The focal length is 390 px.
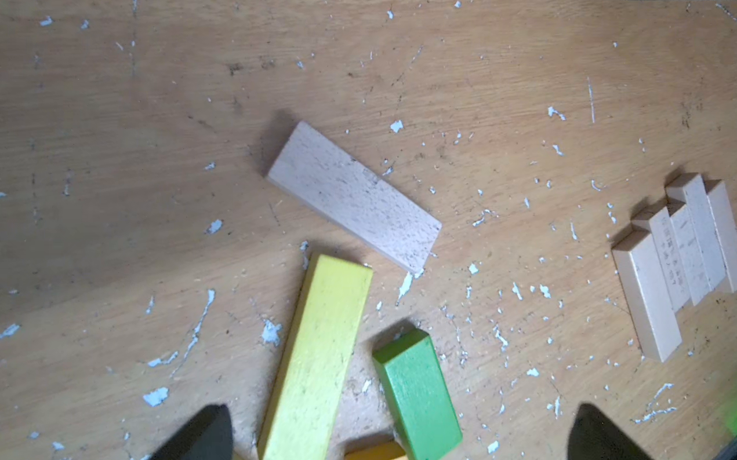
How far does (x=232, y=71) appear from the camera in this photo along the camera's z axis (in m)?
0.178

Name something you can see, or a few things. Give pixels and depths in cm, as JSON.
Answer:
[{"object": "green plank", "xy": [417, 401], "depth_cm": 20.6}, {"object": "yellow-green plank", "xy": [315, 363], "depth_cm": 18.5}, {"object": "speckled pale plank", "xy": [356, 195], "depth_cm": 19.0}]

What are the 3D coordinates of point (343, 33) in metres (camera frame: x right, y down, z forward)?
(-0.012, -0.096, 0.197)

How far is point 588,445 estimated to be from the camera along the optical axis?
85 millimetres

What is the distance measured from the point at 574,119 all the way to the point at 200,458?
0.914ft

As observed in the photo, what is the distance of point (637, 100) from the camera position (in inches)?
11.41

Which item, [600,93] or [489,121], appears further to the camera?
[600,93]

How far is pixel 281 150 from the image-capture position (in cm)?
18.8

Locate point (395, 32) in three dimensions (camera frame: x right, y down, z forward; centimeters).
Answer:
(1.5, -10.2, 20.8)

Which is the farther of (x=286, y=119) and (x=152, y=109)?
(x=286, y=119)

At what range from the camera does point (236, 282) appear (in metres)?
0.183

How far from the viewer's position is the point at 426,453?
0.684 feet

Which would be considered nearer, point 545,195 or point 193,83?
point 193,83

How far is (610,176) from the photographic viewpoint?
0.918ft

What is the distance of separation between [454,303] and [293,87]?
143 millimetres

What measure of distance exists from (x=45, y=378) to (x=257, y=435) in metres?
0.086

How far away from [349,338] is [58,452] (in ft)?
0.386

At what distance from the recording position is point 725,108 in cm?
34.2
